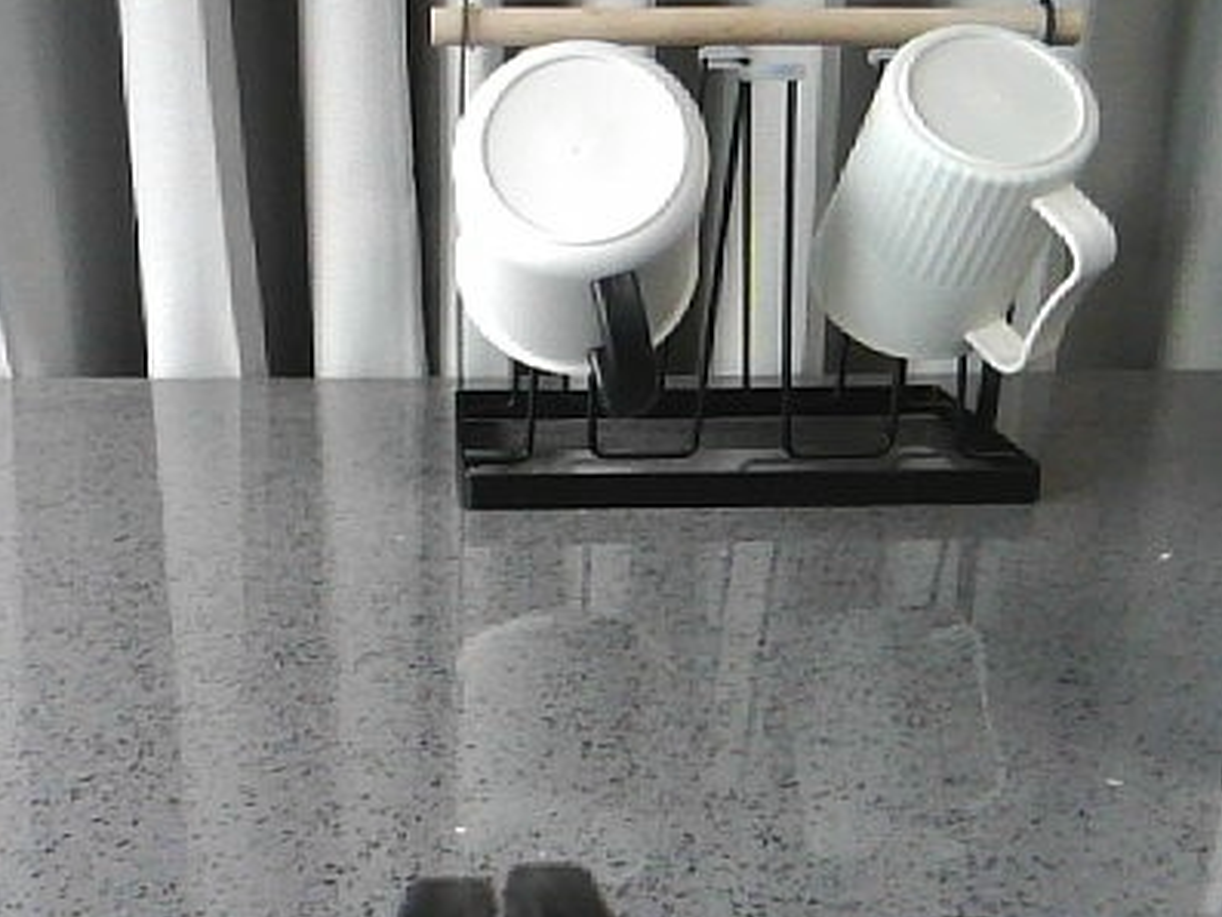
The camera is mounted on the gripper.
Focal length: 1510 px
Operator: Is the cup too wide to fit between gripper fingers opened all the way to 160 mm?
Robot: nope
Operator: where is the black rack located at (878, 438) relative to the cup located at (980, 130) in camera left/right, up/down, forward/back terms?
Robot: 4 mm left, then 92 mm down, then 130 mm forward
